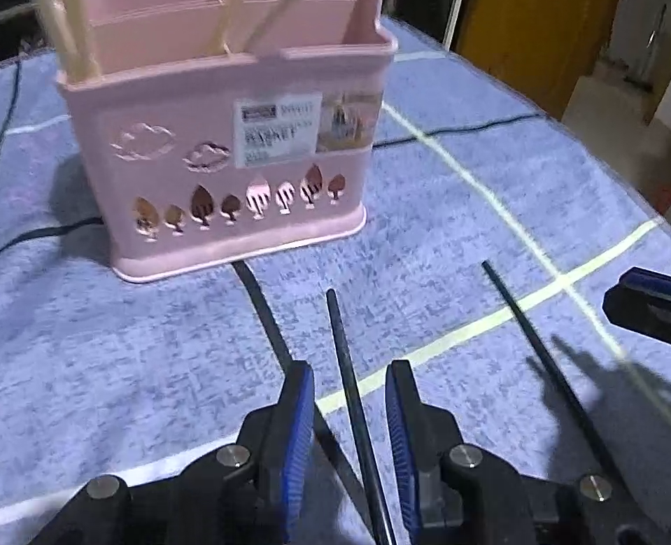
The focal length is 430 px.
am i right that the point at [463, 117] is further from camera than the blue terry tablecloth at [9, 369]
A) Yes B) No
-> A
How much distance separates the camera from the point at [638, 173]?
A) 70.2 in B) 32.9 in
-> A
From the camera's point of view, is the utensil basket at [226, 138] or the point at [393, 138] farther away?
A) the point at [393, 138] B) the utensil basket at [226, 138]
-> A
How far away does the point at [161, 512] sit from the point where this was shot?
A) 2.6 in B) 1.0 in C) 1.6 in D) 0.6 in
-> A
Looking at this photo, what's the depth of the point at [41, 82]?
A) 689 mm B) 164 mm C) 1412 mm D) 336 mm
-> D
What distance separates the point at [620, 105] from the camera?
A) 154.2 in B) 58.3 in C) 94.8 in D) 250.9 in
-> C
